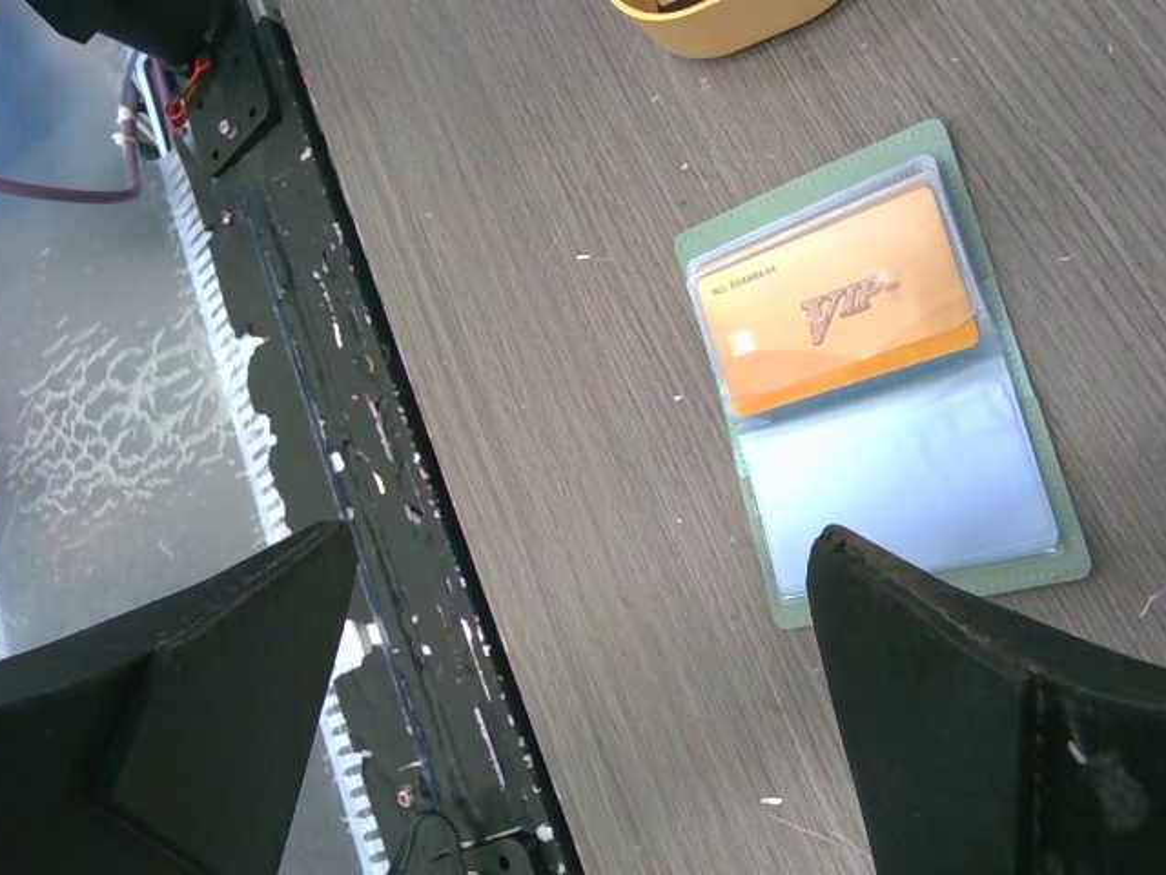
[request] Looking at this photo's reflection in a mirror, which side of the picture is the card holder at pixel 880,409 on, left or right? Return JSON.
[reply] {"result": "left"}
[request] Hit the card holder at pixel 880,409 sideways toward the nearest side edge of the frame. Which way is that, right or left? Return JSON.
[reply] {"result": "right"}
